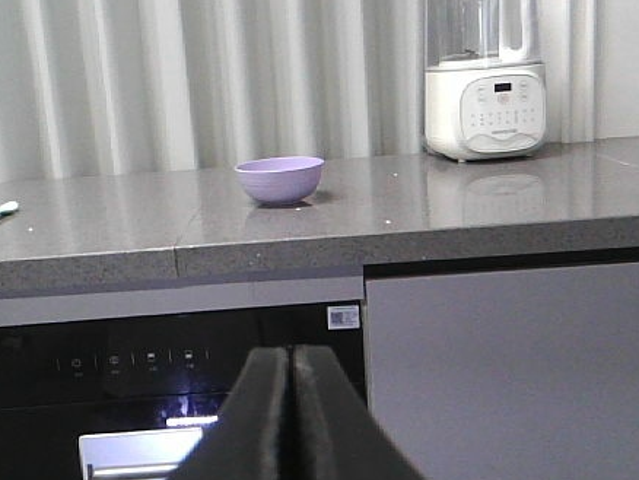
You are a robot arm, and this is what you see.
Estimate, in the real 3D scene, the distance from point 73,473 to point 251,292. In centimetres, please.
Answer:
around 34.4 centimetres
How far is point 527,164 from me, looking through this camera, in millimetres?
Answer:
around 1266 millimetres
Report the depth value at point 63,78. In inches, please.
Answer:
around 57.3 inches
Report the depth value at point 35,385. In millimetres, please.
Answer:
around 922 millimetres
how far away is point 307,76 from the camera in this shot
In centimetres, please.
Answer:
around 144.9 centimetres
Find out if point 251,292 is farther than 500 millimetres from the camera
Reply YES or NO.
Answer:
YES
